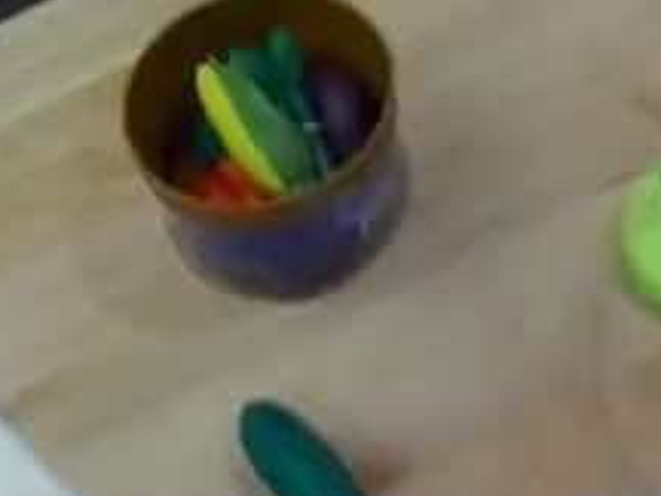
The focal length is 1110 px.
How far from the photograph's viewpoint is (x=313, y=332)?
1.928 ft

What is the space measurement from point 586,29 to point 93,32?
1.015 ft

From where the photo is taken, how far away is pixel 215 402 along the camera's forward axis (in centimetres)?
57.3

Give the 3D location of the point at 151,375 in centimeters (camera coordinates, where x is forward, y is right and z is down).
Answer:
(58.6, -9.6, 6.8)

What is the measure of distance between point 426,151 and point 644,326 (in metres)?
0.15

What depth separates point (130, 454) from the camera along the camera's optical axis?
0.56 m

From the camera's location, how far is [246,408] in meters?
0.54

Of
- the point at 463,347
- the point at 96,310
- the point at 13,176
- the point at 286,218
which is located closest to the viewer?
the point at 286,218

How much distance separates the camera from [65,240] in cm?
64.3

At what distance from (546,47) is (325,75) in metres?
0.15

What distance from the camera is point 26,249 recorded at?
0.64m

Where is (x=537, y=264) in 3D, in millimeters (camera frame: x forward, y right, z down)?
(595, 104, 9)

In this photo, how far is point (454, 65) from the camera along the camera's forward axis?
67.4 centimetres

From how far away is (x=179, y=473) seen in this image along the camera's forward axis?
0.55 meters

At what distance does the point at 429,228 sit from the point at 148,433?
0.613 ft

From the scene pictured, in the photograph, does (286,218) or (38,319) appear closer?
(286,218)

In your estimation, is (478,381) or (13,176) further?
(13,176)

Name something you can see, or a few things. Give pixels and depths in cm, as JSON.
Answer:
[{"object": "bucket", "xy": [267, 136], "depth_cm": 53.9}]
